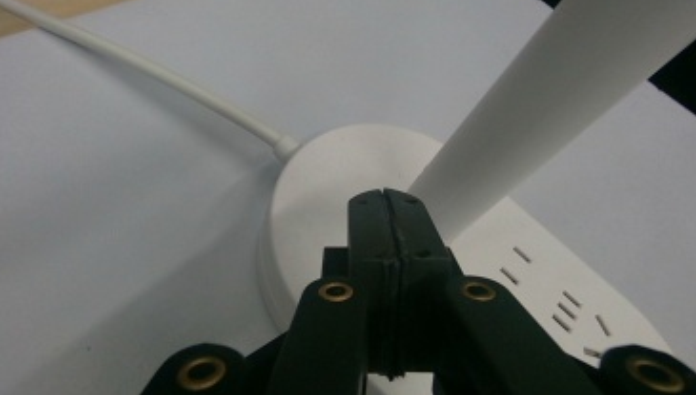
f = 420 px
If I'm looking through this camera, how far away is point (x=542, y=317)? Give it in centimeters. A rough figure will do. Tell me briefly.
Somewhere near 15 cm.
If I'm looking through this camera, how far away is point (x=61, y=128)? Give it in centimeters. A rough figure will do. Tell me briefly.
Somewhere near 16 cm.
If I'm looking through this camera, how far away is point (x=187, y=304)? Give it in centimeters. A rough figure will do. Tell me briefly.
Somewhere near 14 cm.
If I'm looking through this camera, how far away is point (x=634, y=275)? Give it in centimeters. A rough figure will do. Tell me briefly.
Somewhere near 22 cm.
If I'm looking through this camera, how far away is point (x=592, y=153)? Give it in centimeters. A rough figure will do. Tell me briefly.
Somewhere near 26 cm.
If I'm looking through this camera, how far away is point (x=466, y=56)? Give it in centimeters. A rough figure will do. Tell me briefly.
Somewhere near 27 cm.
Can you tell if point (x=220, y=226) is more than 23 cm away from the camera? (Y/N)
N
